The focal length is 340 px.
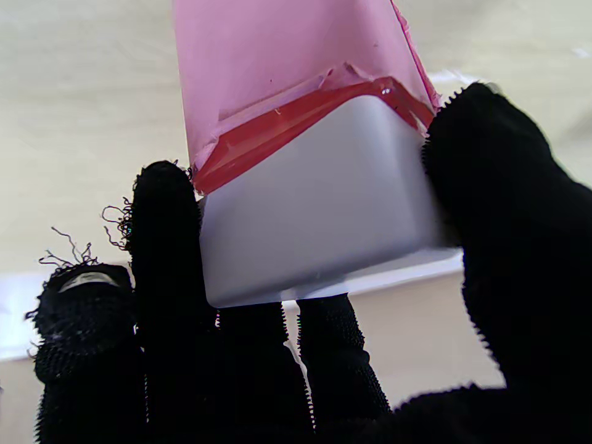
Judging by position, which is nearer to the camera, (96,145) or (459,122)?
(459,122)

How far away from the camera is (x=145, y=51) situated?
18.6cm

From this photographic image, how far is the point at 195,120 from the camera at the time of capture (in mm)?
100

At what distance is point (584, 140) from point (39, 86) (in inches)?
19.00

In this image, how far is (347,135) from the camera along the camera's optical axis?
75 mm

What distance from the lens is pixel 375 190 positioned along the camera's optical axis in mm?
71

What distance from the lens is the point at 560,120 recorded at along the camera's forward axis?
12.54 inches

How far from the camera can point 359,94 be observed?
78mm

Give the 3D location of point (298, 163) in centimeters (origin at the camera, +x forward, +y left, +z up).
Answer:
(8.1, 0.0, 1.4)

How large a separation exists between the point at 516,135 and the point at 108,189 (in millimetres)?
340

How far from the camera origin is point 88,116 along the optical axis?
225mm

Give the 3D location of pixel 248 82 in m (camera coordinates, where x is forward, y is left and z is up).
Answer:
(0.092, 0.013, 0.039)

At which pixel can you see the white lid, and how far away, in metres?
[312,204], 0.078 metres

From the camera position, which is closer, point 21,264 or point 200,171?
point 200,171

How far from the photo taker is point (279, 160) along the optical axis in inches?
3.30

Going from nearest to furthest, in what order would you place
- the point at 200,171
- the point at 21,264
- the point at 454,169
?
the point at 454,169 < the point at 200,171 < the point at 21,264

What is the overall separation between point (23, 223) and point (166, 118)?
0.261 metres

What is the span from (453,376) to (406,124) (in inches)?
19.96
